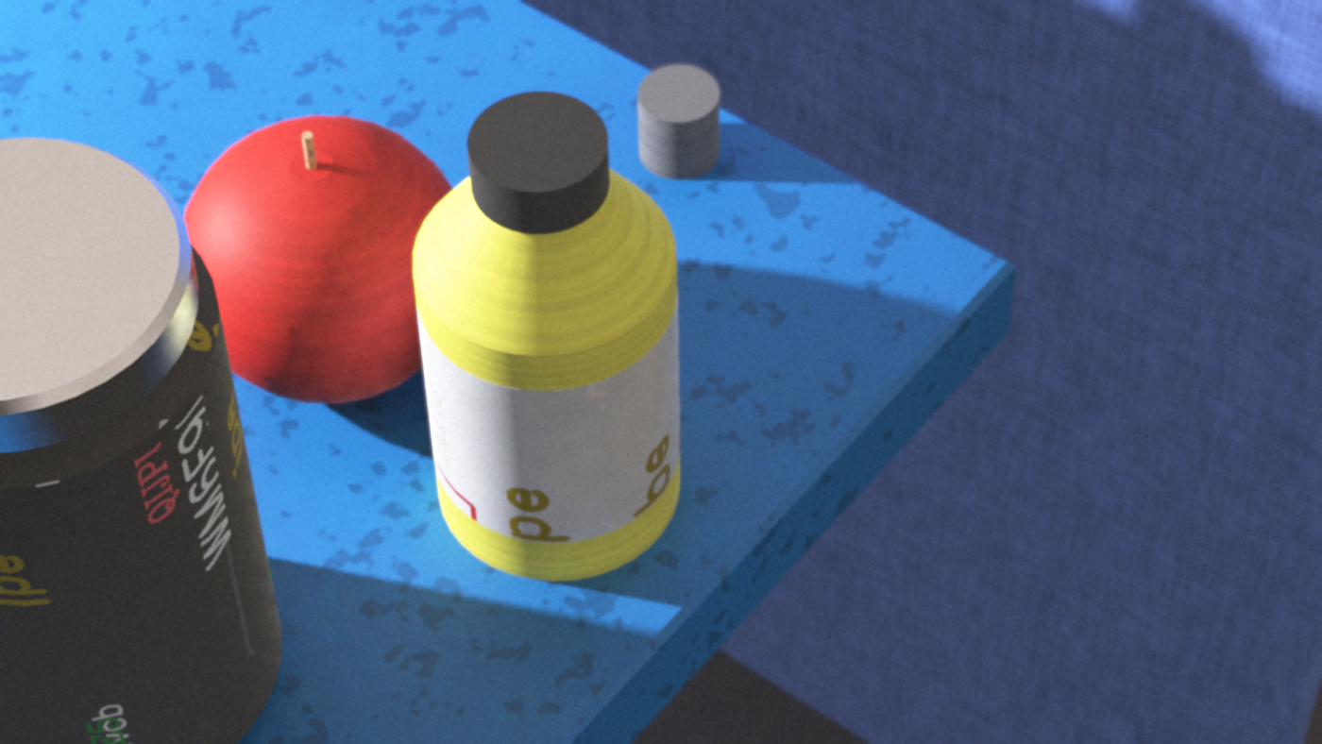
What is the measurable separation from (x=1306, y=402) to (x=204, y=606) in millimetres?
663

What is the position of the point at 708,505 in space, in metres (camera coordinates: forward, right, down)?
(0.714, 0.011, 0.032)

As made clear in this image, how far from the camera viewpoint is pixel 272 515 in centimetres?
71.4

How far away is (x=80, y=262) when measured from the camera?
57.9cm

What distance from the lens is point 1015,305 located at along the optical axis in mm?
1265

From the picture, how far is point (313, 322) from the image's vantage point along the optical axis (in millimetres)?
692

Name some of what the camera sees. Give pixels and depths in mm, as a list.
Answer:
- cylinder (679, 122): 768 mm

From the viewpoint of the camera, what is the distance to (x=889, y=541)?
4.751ft

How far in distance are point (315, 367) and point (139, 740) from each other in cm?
10.5

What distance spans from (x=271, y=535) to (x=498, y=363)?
9.8 centimetres

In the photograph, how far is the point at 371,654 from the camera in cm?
68.8

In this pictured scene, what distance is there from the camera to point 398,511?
715 millimetres

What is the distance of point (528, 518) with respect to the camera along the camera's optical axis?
683mm

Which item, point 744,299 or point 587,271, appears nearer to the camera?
point 587,271

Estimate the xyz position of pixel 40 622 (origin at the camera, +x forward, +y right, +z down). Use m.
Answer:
(0.602, -0.126, 0.051)

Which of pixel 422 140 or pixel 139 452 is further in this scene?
pixel 422 140

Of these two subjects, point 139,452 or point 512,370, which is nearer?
point 139,452

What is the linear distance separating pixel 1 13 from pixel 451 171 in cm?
14.3
